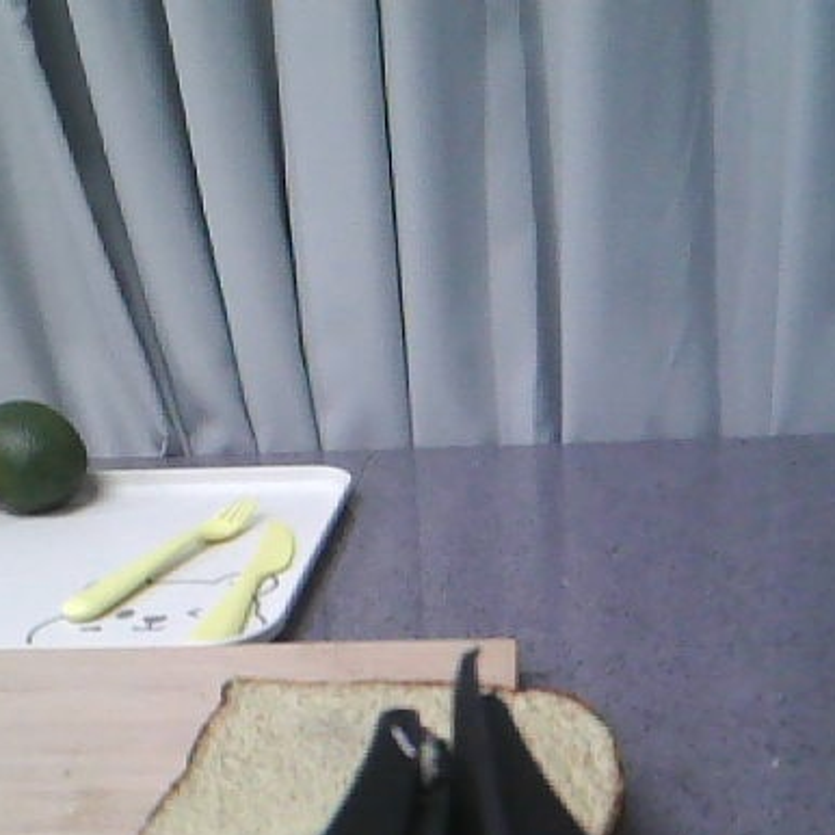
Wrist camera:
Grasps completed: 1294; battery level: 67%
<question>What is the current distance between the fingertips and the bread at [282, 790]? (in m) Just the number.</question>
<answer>0.229</answer>
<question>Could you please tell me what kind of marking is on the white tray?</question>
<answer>The white tray has a simple dark line drawing on it that looks like a cartoon face.</answer>
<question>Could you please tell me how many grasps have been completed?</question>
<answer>So far, 1294 grasps have been completed.</answer>
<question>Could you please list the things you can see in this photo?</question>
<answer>I can see a slice of bread, a wooden board, a white tray, a yellow fork, a yellow knife, a round dark green fruit, a grey curtain, a speckled countertop and a dark gripper.</answer>
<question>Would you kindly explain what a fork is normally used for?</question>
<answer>A fork is normally used for picking up food and eating it.</answer>
